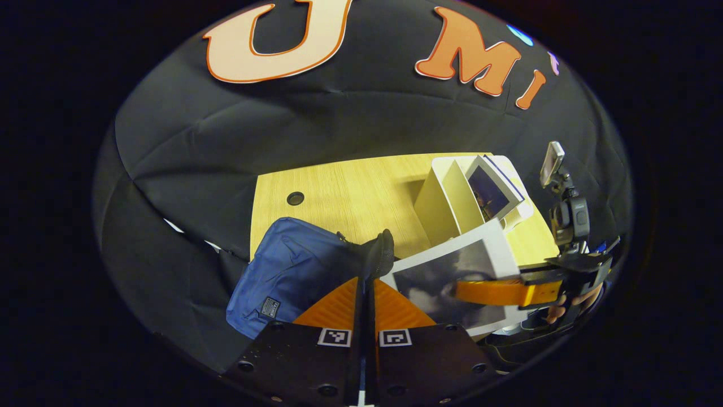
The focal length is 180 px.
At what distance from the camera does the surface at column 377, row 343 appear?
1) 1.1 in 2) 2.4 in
2) 2.4 in
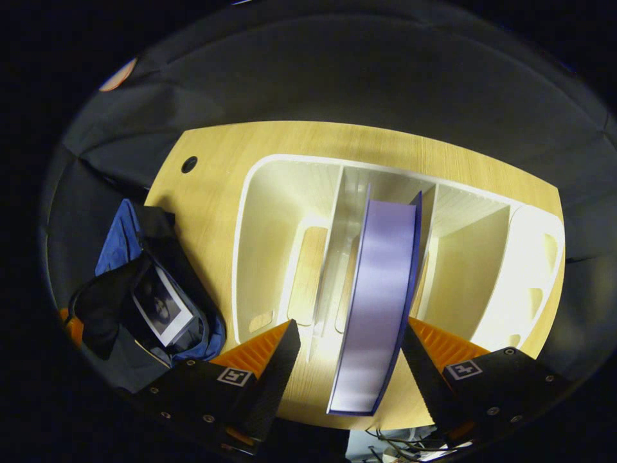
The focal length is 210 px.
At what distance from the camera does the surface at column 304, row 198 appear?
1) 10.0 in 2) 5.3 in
1) 10.0 in
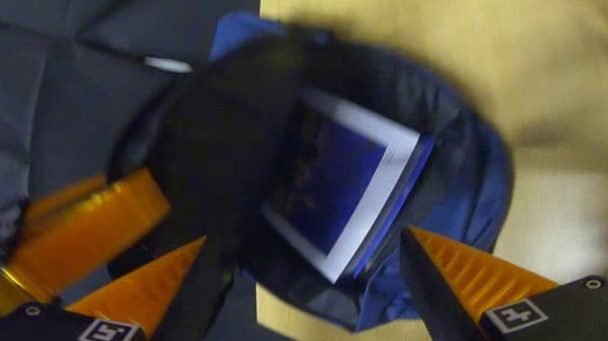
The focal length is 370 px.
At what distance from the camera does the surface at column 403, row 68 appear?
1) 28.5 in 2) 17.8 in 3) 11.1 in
3) 11.1 in
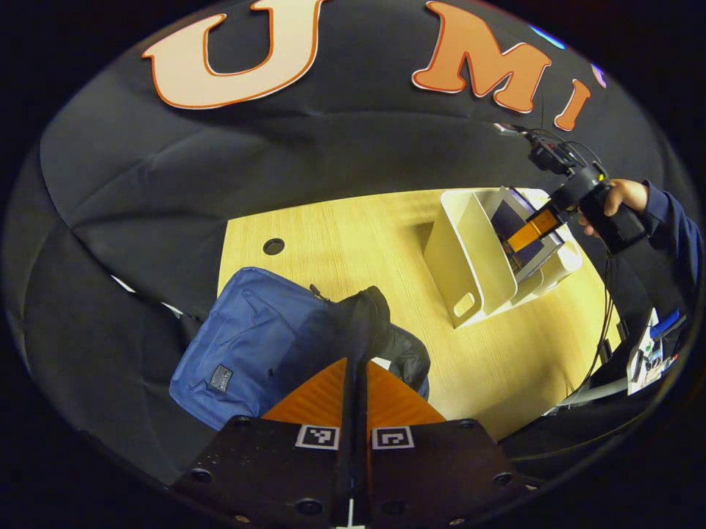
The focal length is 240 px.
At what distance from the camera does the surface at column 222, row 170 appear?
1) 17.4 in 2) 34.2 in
1) 17.4 in
